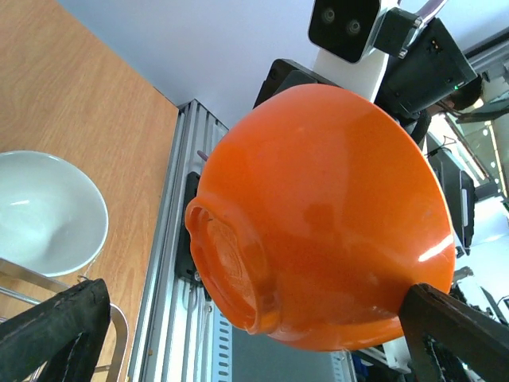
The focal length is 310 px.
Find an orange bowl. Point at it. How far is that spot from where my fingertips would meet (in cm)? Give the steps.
Where the fingertips would meet: at (254, 299), depth ~ 9.5 cm
Orange bowl: at (316, 216), depth ~ 9.2 cm
Forward = object depth - fingertip depth = 9.2 - 9.5 = -0.3 cm
Right of the fingertips ~ 1.8 cm
Down from the fingertips ~ -2.6 cm
Straight-line distance = sqrt(forward**2 + right**2 + down**2) = sqrt((-0.3)**2 + 1.8**2 + (-2.6)**2) = 3.2 cm
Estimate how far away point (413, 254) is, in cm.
9.1
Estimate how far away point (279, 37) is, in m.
0.602
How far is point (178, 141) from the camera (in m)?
0.597
